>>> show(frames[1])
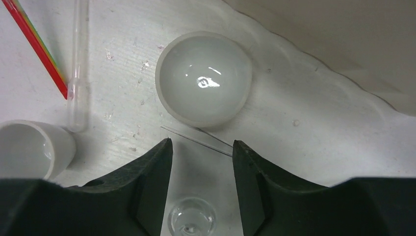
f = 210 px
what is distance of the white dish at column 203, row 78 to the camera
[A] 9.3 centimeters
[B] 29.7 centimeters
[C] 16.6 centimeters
[C] 16.6 centimeters
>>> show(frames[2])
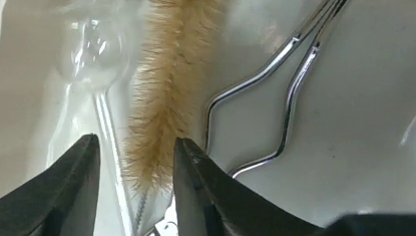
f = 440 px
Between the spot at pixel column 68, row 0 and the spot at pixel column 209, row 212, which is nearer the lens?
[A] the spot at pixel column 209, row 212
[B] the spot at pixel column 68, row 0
[A] the spot at pixel column 209, row 212
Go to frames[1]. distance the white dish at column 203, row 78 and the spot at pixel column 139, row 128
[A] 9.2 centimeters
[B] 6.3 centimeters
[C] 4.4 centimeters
[B] 6.3 centimeters
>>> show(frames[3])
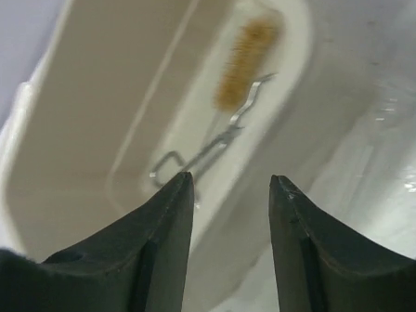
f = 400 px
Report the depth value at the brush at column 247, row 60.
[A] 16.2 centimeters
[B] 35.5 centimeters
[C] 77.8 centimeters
[B] 35.5 centimeters
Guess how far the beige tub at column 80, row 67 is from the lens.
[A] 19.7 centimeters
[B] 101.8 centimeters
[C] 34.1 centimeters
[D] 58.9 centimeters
[C] 34.1 centimeters
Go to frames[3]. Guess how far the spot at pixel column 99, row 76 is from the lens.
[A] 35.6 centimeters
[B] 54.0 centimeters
[A] 35.6 centimeters
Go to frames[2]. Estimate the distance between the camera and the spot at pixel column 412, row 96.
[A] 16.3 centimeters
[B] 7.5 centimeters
[A] 16.3 centimeters
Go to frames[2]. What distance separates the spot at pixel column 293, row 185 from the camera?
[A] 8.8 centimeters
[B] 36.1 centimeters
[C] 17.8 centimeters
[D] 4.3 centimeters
[C] 17.8 centimeters
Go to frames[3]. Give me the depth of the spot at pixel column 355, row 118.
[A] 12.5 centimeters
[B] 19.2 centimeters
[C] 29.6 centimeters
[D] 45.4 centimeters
[C] 29.6 centimeters
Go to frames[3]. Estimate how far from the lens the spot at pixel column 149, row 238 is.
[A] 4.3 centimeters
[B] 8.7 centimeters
[B] 8.7 centimeters
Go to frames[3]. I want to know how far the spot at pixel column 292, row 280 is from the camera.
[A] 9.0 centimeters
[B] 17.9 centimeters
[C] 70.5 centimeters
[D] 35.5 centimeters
[A] 9.0 centimeters
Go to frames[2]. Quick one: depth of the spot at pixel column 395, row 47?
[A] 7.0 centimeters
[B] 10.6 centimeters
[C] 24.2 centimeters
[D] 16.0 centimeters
[D] 16.0 centimeters
